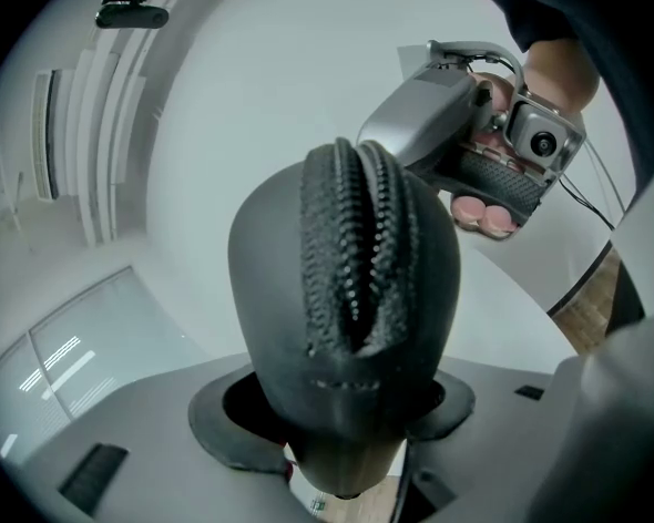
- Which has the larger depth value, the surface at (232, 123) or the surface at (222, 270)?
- The surface at (222, 270)
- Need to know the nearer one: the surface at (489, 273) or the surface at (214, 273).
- The surface at (489, 273)
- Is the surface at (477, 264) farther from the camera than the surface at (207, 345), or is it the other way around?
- The surface at (207, 345)
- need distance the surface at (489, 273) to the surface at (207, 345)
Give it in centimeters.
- 179 centimetres
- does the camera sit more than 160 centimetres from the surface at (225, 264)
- No
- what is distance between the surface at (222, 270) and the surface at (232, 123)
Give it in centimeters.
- 85 centimetres
